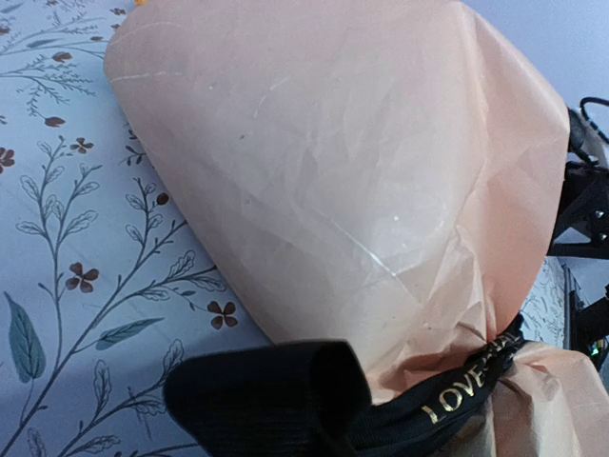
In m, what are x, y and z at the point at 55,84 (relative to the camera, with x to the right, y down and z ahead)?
(-0.155, -0.088, 0.151)

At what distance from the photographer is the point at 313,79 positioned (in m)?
0.10

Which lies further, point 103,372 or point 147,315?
point 147,315

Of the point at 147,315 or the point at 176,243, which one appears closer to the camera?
the point at 147,315

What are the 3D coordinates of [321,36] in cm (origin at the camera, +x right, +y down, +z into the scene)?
(0.7, -6.4, 9.8)

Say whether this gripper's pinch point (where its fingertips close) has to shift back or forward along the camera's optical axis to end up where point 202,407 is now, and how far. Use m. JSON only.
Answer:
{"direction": "back", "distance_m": 0.047}

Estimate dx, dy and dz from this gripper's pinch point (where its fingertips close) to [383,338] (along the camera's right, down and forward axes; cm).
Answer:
(2.5, -1.6, 0.2)

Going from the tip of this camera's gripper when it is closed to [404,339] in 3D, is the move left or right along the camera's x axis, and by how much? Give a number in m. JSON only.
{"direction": "right", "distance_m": 0.035}

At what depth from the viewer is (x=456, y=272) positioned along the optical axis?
11.5cm

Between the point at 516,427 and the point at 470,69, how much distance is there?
146 millimetres

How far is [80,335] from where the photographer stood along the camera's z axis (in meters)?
0.10

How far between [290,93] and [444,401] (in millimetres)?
117

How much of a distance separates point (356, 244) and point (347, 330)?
2.7 centimetres

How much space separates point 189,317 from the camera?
0.13m

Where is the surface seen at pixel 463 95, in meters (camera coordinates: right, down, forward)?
(0.061, -0.048, 0.105)

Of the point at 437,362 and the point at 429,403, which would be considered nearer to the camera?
the point at 429,403

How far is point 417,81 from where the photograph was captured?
0.10m

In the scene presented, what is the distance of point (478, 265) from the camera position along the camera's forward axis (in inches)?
4.75

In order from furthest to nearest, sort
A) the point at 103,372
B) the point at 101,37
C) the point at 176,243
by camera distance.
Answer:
the point at 101,37, the point at 176,243, the point at 103,372

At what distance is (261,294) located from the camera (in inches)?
4.35

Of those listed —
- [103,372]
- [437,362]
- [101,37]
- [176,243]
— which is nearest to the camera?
[103,372]

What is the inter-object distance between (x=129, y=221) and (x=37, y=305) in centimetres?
5.7

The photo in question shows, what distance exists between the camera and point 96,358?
0.314ft

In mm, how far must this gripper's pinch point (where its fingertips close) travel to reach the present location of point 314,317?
23

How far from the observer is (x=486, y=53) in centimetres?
10.6

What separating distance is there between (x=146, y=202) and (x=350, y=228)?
0.340 feet

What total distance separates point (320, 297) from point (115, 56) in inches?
5.92
